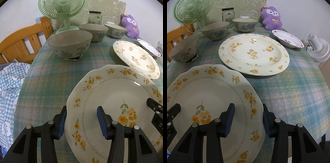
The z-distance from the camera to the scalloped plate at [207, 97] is 5in.
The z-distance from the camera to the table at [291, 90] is 7in.
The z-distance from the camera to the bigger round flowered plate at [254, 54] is 9in.
